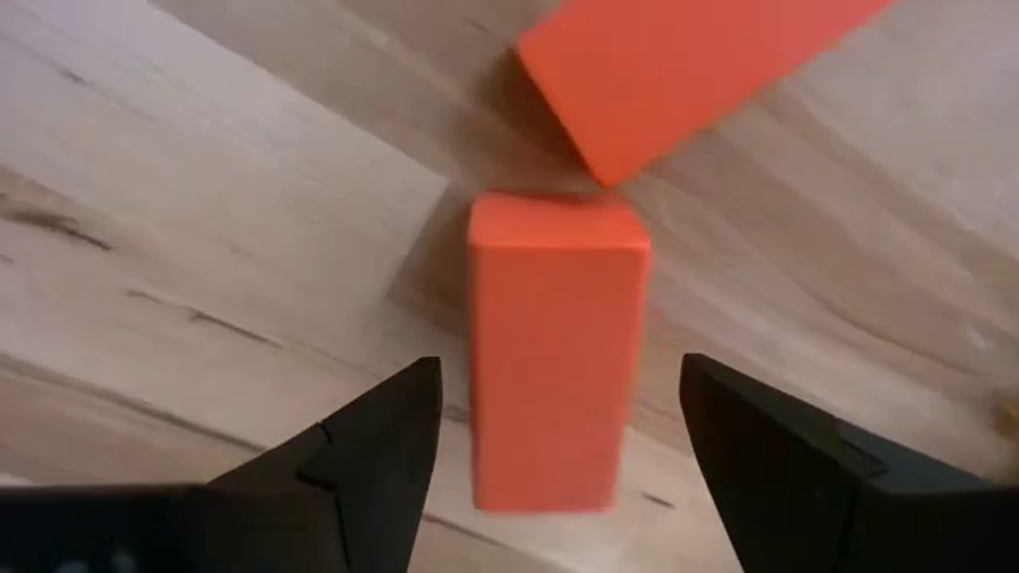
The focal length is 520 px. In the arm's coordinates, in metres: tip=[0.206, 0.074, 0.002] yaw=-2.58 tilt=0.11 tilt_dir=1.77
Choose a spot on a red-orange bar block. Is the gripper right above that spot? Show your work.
Red-orange bar block: at (556, 350)
Spot straight below the gripper: (570, 375)
Gap right in the picture: about -0.003 m
Gap up in the picture: about 0.016 m
Picture right, in the arm's axes = (cos(yaw), sin(yaw)) = (cos(-2.58), sin(-2.58)) = (-0.846, -0.533)
Picture up, in the arm's axes = (-sin(yaw), cos(yaw)) = (0.533, -0.846)
Move = gap right * picture right + gap up * picture up = -0.003 * (-0.846, -0.533) + 0.016 * (0.533, -0.846) = (0.011, -0.012) m
Target = tip + move = (0.206, 0.074) + (0.011, -0.012) = (0.217, 0.062) m
Length of the move = sqrt(0.011^2 + (-0.012)^2) = 0.016 m
Lined up (within 0.02 m)? 0.016 < 0.02, so yes
